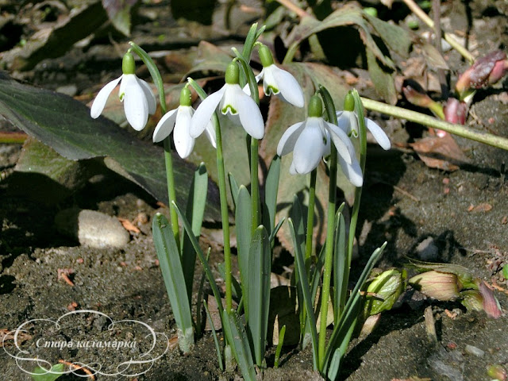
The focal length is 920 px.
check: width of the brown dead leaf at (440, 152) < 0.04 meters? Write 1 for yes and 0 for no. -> 1
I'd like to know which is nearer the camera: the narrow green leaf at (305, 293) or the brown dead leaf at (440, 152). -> narrow green leaf
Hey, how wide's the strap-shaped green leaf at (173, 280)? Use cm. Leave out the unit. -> 1
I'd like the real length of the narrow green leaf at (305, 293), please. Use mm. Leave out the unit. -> 63
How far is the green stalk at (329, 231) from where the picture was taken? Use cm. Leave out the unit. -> 39
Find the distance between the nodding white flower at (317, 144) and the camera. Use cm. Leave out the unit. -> 35
